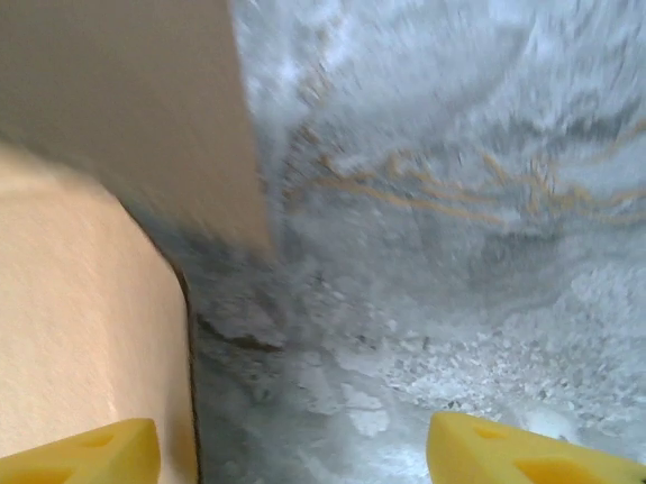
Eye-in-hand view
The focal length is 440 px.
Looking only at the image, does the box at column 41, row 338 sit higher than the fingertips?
yes
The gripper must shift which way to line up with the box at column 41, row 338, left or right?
left
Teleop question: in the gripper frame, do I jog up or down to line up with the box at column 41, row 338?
down
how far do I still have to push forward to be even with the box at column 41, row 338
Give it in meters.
0.075
